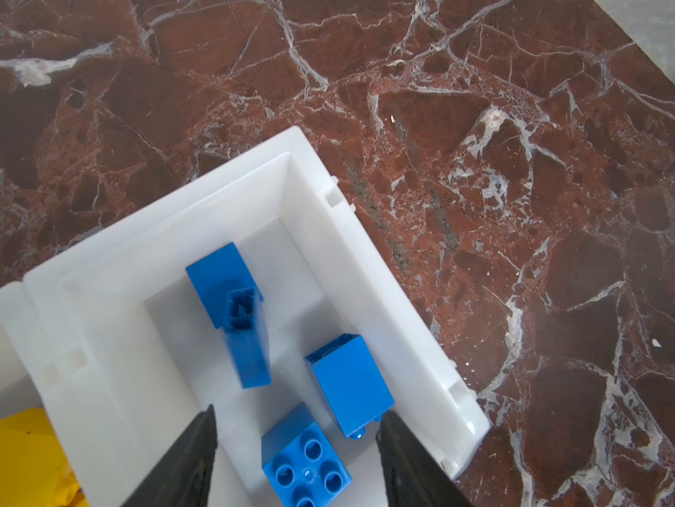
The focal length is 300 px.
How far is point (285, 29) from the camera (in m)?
0.233
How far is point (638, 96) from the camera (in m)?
0.263
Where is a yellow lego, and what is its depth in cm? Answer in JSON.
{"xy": [18, 478], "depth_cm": 13.1}
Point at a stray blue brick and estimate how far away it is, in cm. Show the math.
Location: (306, 473)
Edge pixels: (271, 484), (331, 446)
Span in the image = sqrt((331 - 271)^2 + (484 - 446)^2) = 71 px
Physical span: about 3.1 cm
Distance = focal length * physical span / span in the image = 300 * 3.1 / 71 = 13.1 cm
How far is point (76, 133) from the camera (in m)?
0.199
